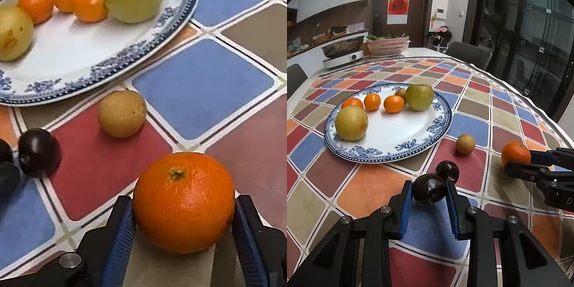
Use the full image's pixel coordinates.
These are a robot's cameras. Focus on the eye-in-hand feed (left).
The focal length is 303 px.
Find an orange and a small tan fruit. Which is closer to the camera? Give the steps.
Orange: pixel (184, 201), depth ≈ 10.1 cm
Small tan fruit: pixel (121, 113), depth ≈ 15.6 cm
Depths: 10.1 < 15.6
Closer to the camera: orange
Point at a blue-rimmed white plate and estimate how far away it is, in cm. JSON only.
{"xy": [61, 74], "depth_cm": 20.6}
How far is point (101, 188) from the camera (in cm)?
15.3
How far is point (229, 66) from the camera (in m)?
0.19
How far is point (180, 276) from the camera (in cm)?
12.0
